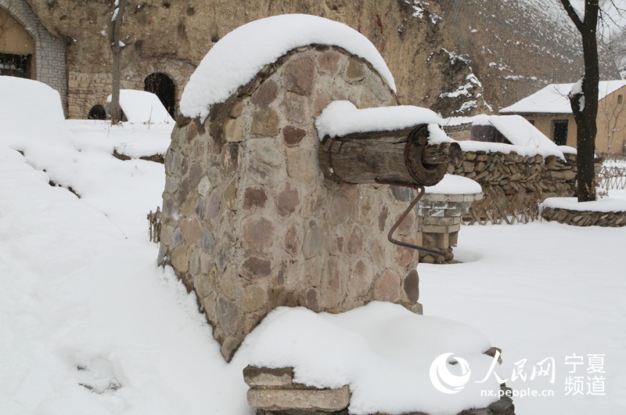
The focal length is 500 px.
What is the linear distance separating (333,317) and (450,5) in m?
25.4

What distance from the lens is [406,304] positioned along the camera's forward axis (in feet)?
11.1

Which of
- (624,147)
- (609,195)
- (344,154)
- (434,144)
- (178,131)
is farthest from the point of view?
(624,147)

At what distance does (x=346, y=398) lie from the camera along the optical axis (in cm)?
222

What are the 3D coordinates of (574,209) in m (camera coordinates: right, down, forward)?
(5.04, 0.04, 9.70)

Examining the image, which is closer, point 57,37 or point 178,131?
point 178,131

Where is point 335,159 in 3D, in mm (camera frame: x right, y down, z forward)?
(121, -261, 2732)

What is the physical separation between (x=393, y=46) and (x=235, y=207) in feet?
69.4

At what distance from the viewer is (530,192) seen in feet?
35.1

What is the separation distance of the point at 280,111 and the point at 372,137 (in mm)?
527

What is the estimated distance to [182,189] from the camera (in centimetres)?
326

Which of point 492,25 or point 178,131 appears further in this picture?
point 492,25

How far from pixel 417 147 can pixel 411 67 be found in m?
22.2

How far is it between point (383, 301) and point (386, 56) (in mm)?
19977

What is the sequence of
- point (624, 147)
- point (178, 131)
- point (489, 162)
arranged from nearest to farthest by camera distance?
point (178, 131), point (489, 162), point (624, 147)

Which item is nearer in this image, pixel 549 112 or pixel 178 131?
pixel 178 131

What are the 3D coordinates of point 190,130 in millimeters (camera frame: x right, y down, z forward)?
(-774, -487, 3182)

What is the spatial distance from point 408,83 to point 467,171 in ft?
48.8

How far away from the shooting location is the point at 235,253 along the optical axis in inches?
102

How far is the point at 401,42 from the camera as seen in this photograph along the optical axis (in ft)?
73.9

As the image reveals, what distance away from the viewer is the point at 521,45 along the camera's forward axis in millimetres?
29125

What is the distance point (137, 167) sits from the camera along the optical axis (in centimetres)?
833

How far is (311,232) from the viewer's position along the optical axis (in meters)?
2.83
